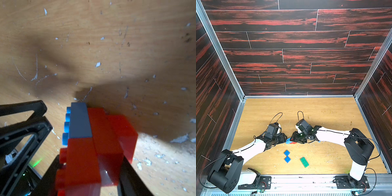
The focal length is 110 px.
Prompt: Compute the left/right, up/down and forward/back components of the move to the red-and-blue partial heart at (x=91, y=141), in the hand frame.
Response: 0 inches right / 1 inch up / 0 inches back

